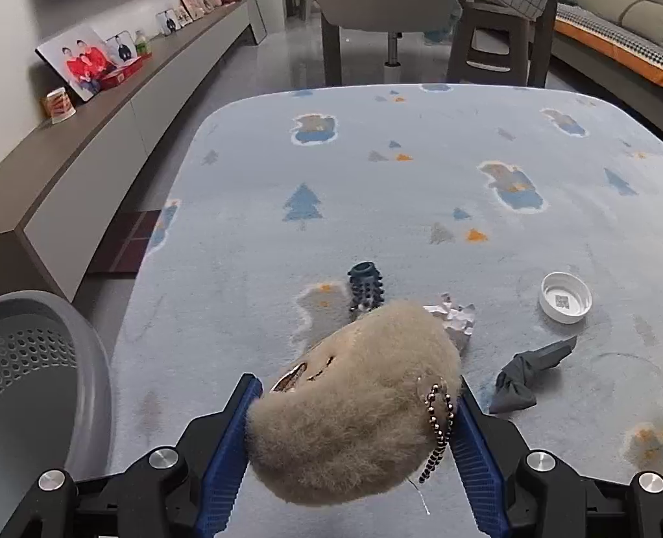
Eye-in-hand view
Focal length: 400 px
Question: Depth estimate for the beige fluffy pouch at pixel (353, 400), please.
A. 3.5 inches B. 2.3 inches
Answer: A.

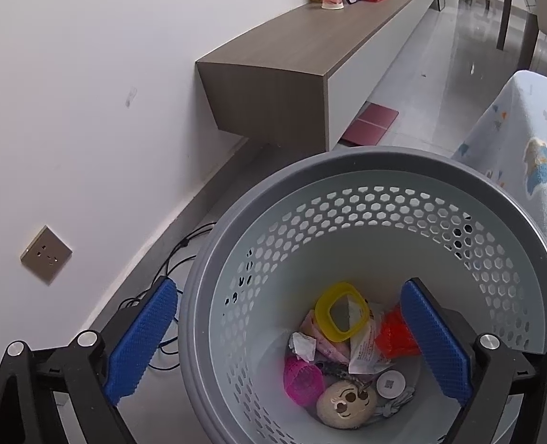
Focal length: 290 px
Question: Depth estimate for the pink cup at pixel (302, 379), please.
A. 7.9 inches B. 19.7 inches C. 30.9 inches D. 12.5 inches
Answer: D.

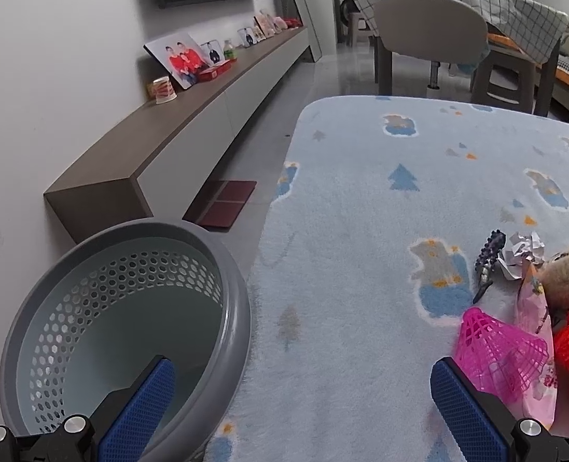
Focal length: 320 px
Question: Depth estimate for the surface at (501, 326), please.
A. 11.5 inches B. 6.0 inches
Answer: B.

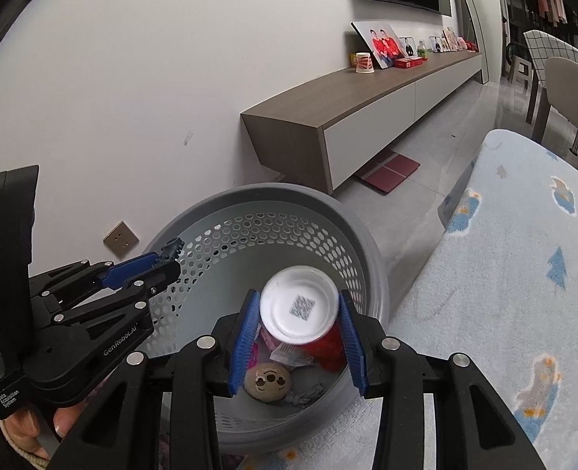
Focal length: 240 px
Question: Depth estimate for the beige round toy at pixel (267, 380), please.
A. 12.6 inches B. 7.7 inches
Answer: A.

